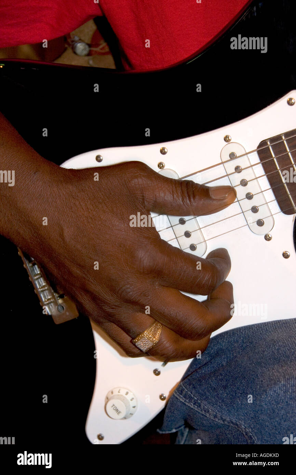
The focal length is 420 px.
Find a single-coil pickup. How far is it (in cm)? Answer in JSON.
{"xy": [246, 188], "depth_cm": 31.8}
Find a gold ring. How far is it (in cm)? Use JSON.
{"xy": [148, 337], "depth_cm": 30.7}
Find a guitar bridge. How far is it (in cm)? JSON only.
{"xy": [48, 293], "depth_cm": 36.4}
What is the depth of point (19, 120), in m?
0.341
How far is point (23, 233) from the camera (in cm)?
31.4
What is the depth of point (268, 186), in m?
0.317
